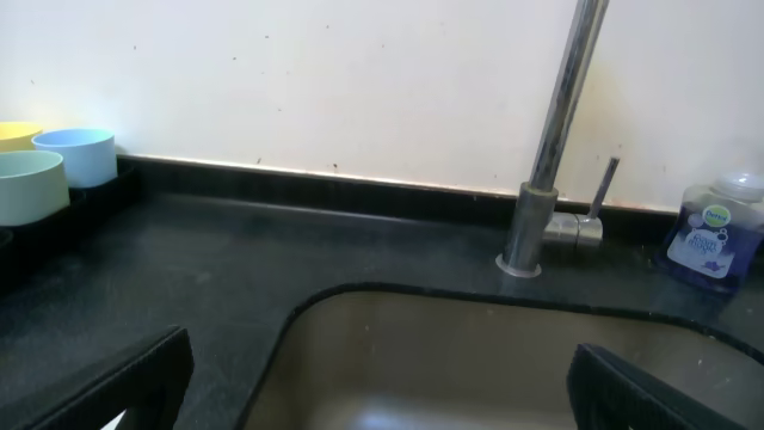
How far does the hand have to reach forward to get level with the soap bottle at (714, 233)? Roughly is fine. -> Around 261 millimeters.
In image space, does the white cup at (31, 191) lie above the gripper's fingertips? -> Yes.
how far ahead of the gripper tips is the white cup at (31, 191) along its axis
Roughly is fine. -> Around 247 millimeters.
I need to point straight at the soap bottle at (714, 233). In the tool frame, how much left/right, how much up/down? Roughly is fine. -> 323 millimeters to the right / 119 millimeters down.
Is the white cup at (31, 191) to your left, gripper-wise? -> Yes.
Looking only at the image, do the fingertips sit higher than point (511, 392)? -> Yes.
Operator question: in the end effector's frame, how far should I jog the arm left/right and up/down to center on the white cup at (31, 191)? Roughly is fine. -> 325 millimeters to the left / 73 millimeters down.
